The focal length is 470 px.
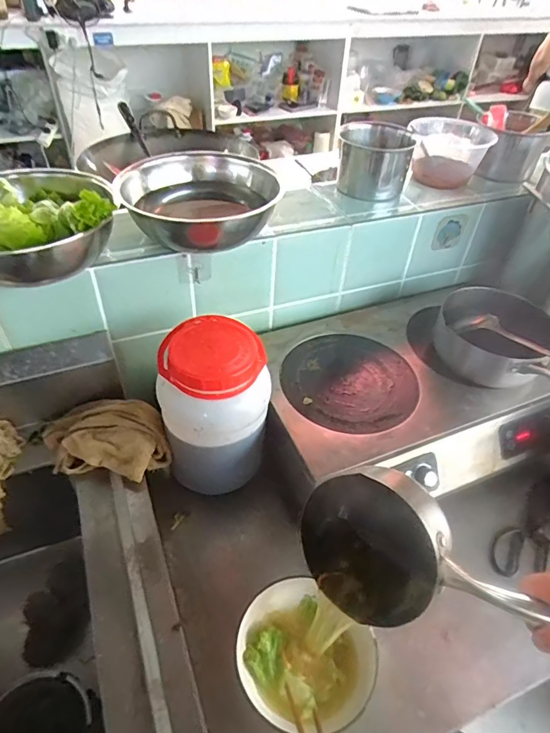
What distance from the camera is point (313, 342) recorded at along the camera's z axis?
878mm

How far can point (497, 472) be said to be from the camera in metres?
0.82

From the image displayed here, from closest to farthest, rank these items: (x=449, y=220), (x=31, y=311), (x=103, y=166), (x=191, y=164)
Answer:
1. (x=31, y=311)
2. (x=191, y=164)
3. (x=449, y=220)
4. (x=103, y=166)

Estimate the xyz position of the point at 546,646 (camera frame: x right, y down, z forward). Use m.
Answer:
(0.246, 0.254, 0.426)

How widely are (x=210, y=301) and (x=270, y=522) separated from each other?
16.03 inches

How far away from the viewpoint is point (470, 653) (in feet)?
2.16

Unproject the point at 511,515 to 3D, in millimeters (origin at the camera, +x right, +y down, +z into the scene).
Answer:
(410, 258, 812)

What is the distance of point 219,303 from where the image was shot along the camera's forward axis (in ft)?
2.88

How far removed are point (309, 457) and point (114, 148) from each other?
814 mm

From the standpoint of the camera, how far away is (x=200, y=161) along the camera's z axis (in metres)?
0.80

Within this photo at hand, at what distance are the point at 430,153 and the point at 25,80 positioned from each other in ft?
7.51

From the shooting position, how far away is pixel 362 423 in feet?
2.47

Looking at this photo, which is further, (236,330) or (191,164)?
(191,164)

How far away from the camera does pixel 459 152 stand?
943 mm

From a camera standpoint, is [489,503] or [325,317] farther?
[325,317]

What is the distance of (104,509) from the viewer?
0.69 m

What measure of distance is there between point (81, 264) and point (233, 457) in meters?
0.37

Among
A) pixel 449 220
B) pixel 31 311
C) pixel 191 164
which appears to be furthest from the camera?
pixel 449 220

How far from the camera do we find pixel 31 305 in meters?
0.70

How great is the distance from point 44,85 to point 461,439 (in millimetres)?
2651

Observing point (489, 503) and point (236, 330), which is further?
point (489, 503)

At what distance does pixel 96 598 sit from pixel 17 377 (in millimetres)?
351

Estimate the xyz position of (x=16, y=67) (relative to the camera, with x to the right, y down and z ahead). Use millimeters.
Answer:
(-1258, -1454, 2284)
